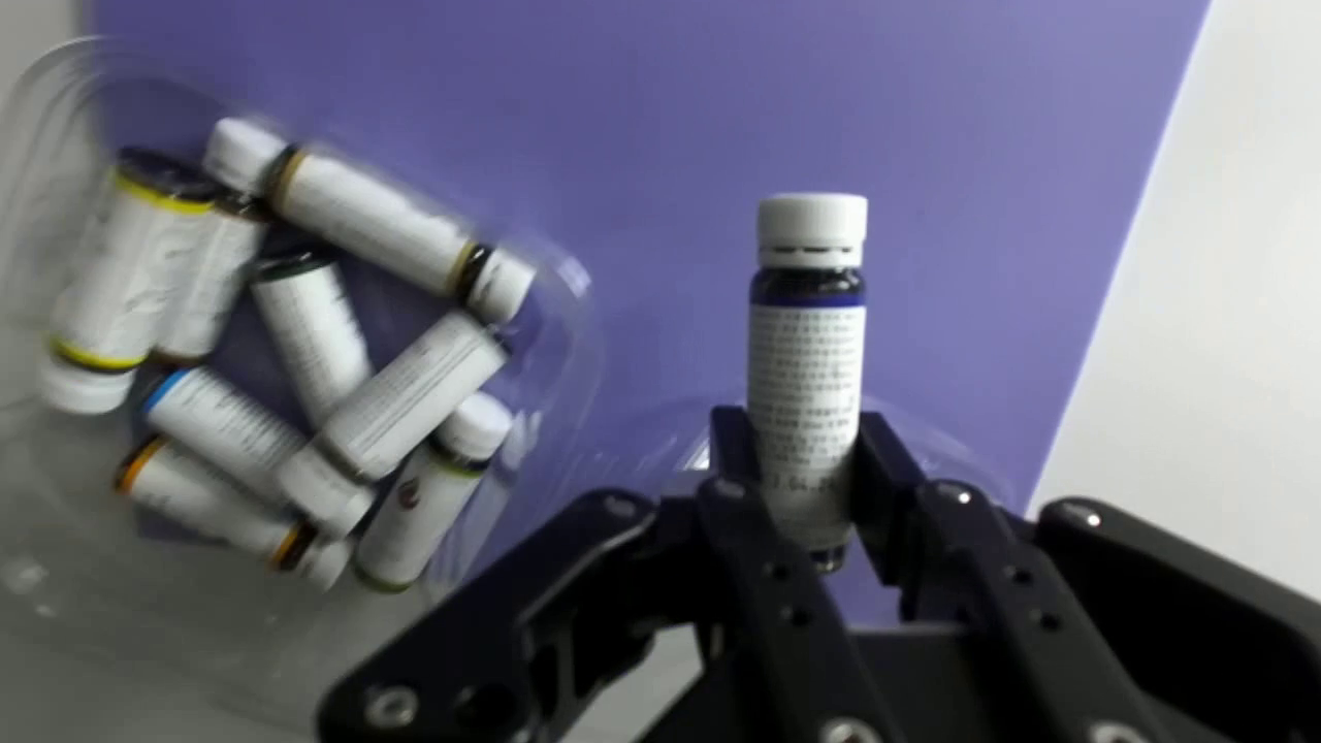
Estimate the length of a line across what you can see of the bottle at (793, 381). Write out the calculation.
True size ~ 2.3 cm
Edge pixels: (747, 379), (861, 384)
Apparent size = sqrt((861 - 747)**2 + (384 - 379)**2) = 114 px
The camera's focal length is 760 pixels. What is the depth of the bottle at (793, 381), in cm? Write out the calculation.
Depth = focal length * true size / apparent size = 760 * 2.3 / 114 = 15.3 cm
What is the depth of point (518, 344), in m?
0.255
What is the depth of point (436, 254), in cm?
22.5
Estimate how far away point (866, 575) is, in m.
0.293
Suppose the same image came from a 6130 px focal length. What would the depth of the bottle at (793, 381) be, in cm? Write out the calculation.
Depth = focal length * true size / apparent size = 6130 * 2.3 / 114 = 123.7 cm
